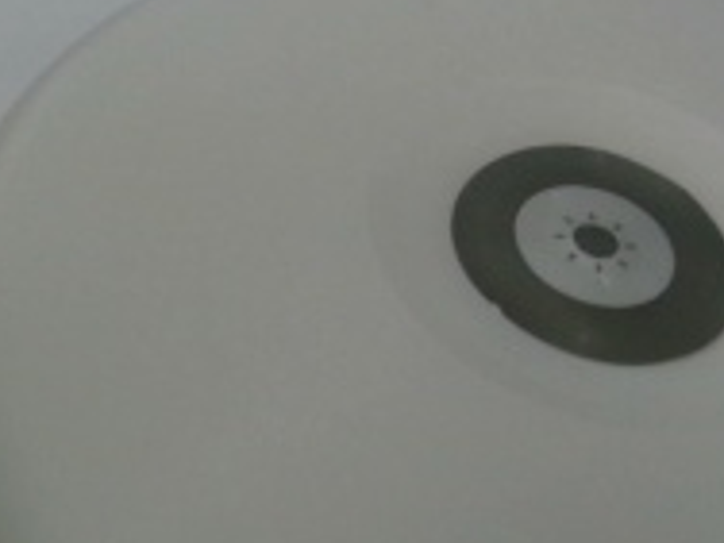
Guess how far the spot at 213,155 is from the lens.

6.4 centimetres

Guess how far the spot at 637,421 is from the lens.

5.1 centimetres

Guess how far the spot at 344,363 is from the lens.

5.2 centimetres

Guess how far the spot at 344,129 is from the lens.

6.6 centimetres

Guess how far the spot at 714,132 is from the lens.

6.8 centimetres

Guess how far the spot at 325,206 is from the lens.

6.1 centimetres

